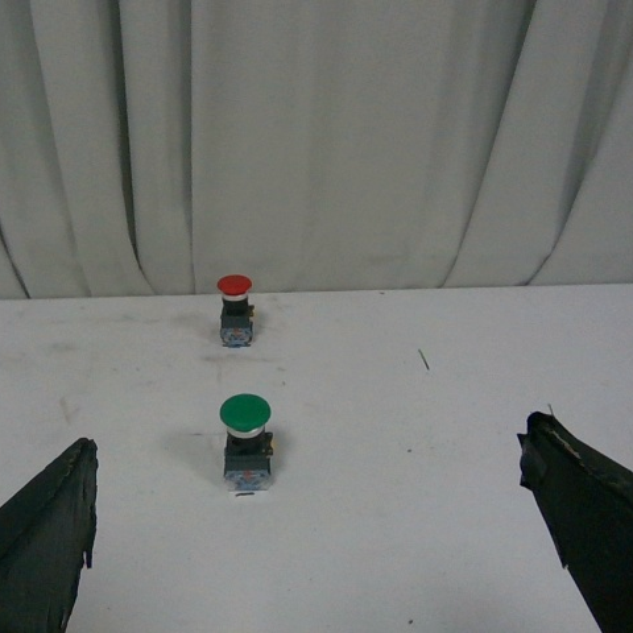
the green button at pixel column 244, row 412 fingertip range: 28.7 centimeters
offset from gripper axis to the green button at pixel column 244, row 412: left: 1.1 centimeters, down: 17.9 centimeters
